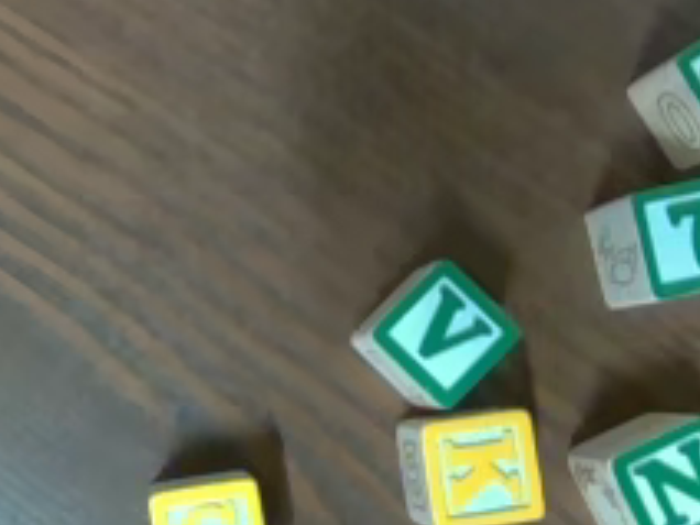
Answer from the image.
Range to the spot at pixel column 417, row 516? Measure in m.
The depth at the spot at pixel column 417, row 516 is 0.320 metres.
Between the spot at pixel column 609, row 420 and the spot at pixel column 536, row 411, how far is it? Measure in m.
The segment joining the spot at pixel column 536, row 411 and the spot at pixel column 609, row 420 has a length of 0.022 metres.
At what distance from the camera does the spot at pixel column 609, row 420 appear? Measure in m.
Relative to the camera, the spot at pixel column 609, row 420 sits at a depth of 0.343 metres.
